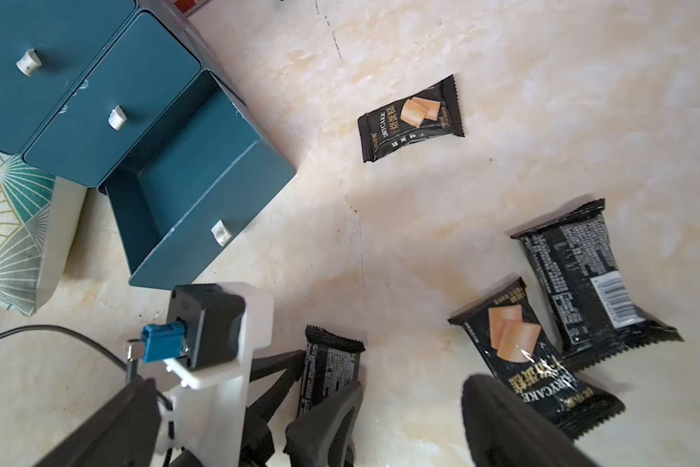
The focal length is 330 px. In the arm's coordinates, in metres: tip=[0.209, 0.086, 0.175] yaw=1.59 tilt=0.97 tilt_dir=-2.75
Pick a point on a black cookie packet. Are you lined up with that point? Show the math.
Black cookie packet: at (604, 326)
Going straight down, the gripper lands at: (420, 386)
Gap right in the image ≈ 0.106 m
Gap up in the image ≈ 0.030 m
Image right, in the arm's axes = (cos(yaw), sin(yaw)) = (cos(1.59), sin(1.59)) = (-0.019, 1.000)
Image up, in the arm's axes = (-sin(yaw), cos(yaw)) = (-1.000, -0.019)
Move = gap right × image right + gap up × image up = 0.106 × (-0.019, 1.000) + 0.030 × (-1.000, -0.019) = (-0.032, 0.105) m
Goal = tip + move = (0.209, 0.086) + (-0.032, 0.105) = (0.177, 0.191) m
Distance to move = √((-0.032)² + 0.105²) = 0.110 m
Lined up (within 0.02 m)? 0.110 ≥ 0.02, so no
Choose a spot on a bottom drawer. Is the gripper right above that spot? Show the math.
Bottom drawer: at (200, 174)
Going straight down, the gripper lands at: (420, 386)
Gap right in the image ≈ -0.232 m
Gap up in the image ≈ 0.216 m
Image right, in the arm's axes = (cos(yaw), sin(yaw)) = (cos(1.59), sin(1.59)) = (-0.019, 1.000)
Image up, in the arm's axes = (-sin(yaw), cos(yaw)) = (-1.000, -0.019)
Move = gap right × image right + gap up × image up = -0.232 × (-0.019, 1.000) + 0.216 × (-1.000, -0.019) = (-0.212, -0.236) m
Goal = tip + move = (0.209, 0.086) + (-0.212, -0.236) = (-0.003, -0.150) m
Distance to move = √((-0.212)² + (-0.236)²) = 0.317 m
Lined up (within 0.02 m)? 0.317 ≥ 0.02, so no
